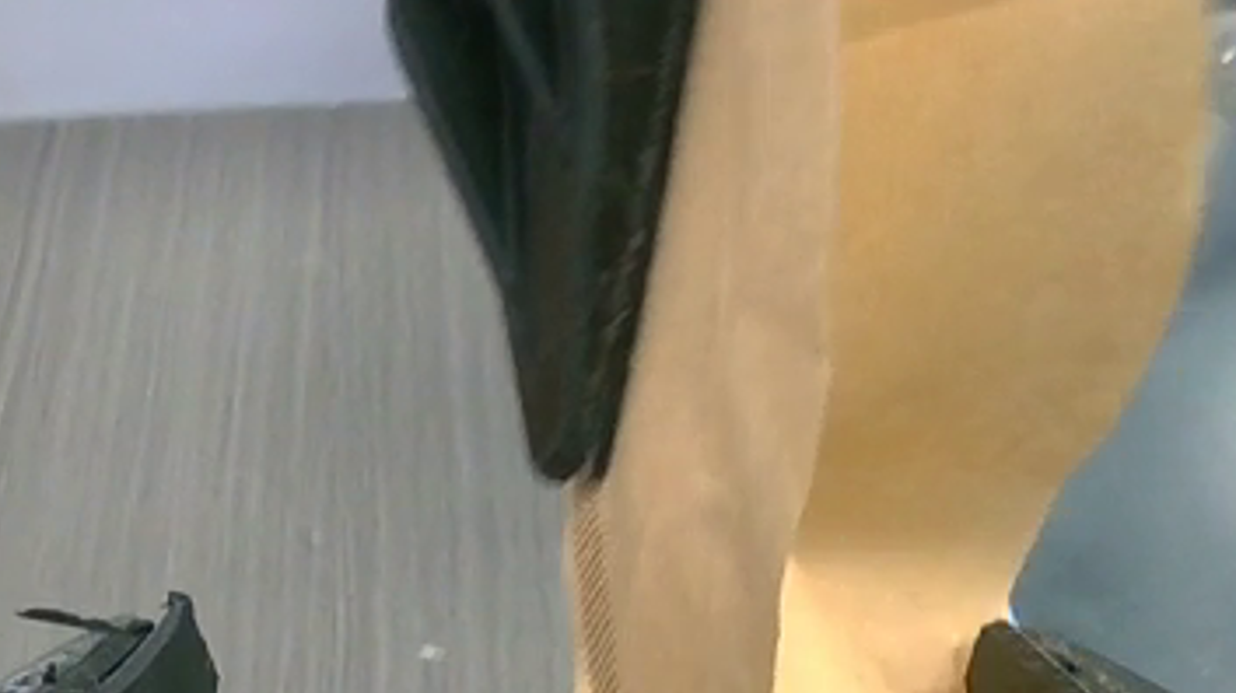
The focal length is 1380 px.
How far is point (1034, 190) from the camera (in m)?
0.12
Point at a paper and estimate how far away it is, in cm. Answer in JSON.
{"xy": [940, 162], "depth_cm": 11.6}
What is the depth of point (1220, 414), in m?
0.61
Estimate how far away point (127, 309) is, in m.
0.65
